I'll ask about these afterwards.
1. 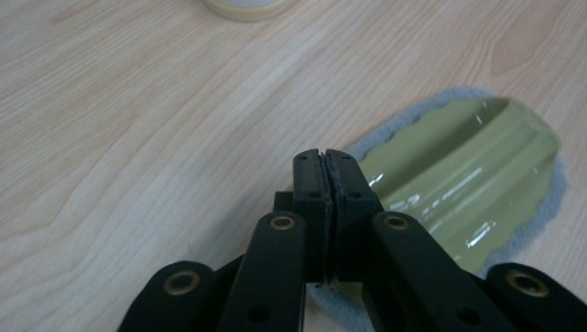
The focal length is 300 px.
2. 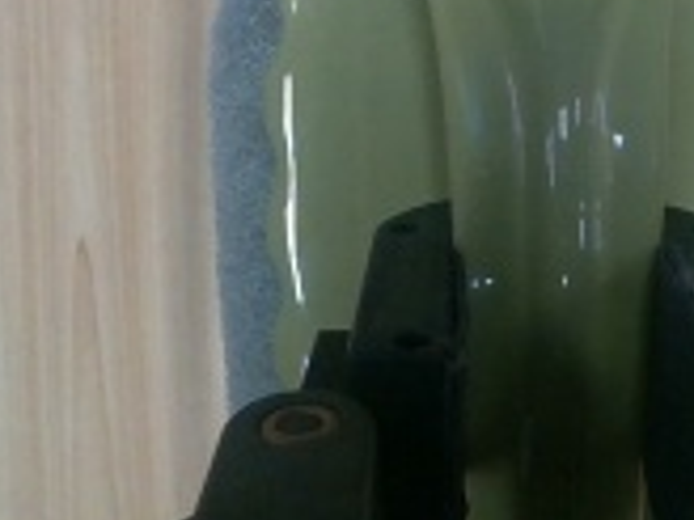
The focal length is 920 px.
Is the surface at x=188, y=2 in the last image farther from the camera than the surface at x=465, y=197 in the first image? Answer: Yes
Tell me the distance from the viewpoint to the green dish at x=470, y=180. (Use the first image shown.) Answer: 0.142 m
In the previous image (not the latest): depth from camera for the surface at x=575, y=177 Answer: 0.160 m
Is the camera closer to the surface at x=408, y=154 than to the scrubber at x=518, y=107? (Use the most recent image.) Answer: No
